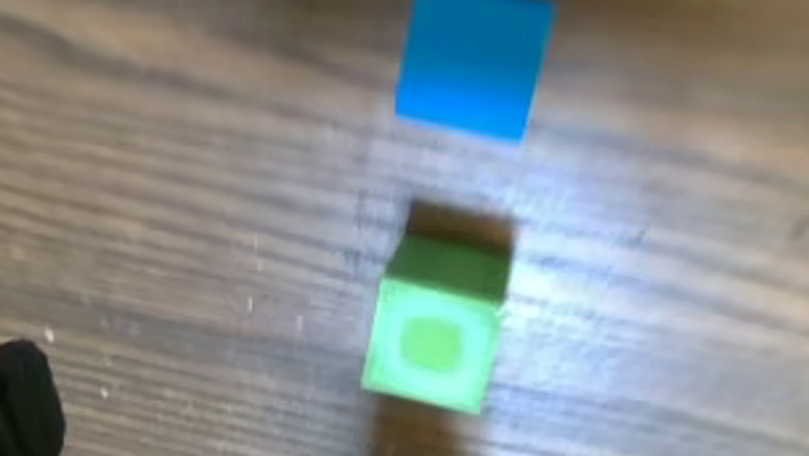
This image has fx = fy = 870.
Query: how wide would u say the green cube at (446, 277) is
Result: It measures about 2.5 cm.
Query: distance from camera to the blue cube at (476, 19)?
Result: Around 16.9 cm.
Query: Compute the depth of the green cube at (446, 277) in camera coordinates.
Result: Roughly 18.3 cm from the viewpoint.
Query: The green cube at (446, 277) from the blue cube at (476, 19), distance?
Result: Looks like 5.5 cm.
